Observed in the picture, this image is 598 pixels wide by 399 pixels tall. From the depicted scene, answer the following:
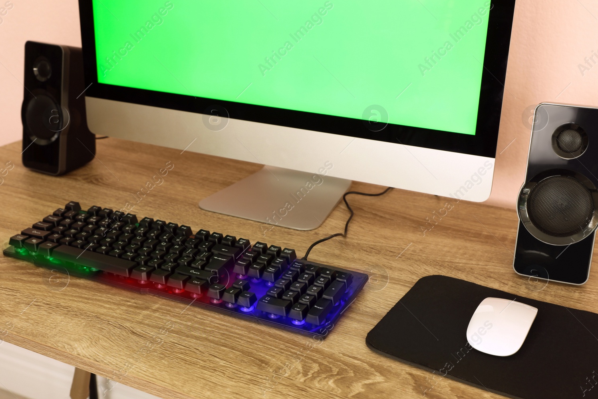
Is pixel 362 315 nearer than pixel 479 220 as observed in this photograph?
Yes

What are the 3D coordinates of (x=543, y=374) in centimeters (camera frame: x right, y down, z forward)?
(24, 17, 52)

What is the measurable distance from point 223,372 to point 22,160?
74 cm

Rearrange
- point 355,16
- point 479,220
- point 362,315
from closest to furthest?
point 362,315 < point 355,16 < point 479,220

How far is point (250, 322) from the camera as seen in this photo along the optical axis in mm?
606

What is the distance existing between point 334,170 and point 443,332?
1.06 feet

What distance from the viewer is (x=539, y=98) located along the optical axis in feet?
2.99

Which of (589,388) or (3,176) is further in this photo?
(3,176)

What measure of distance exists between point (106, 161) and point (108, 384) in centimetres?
66

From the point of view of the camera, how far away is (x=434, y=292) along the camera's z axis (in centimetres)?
67

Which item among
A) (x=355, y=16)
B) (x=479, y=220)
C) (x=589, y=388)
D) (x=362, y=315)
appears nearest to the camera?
(x=589, y=388)

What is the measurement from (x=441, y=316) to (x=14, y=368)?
1.42m

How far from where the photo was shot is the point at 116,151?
1.15 m

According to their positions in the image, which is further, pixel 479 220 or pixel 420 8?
pixel 479 220

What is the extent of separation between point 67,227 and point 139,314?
22 centimetres

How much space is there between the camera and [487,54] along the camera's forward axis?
27.2 inches

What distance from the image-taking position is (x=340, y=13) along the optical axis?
751 mm

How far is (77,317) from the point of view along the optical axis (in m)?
0.60

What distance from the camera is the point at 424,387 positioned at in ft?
1.67

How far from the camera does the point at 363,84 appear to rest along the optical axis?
78 centimetres

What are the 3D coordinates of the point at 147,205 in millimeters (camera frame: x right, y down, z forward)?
(-263, 11, 909)

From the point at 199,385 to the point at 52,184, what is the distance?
64cm

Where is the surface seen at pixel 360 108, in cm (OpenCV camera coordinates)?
(9, -14, 79)
